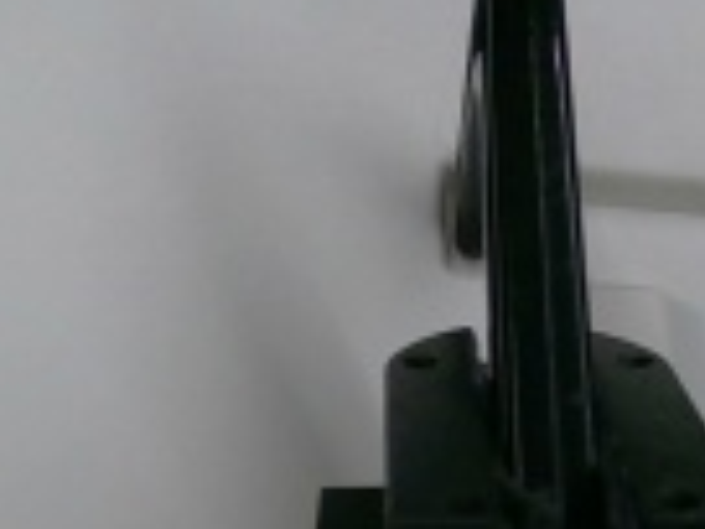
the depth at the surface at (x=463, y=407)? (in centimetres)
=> Estimated at 9.3 centimetres.
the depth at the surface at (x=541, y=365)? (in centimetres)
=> Estimated at 8.9 centimetres.
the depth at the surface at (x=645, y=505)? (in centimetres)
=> Estimated at 7.4 centimetres.
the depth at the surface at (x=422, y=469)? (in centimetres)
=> Estimated at 8.3 centimetres.
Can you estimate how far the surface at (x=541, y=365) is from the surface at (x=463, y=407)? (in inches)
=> About 0.3 inches, straight-line.
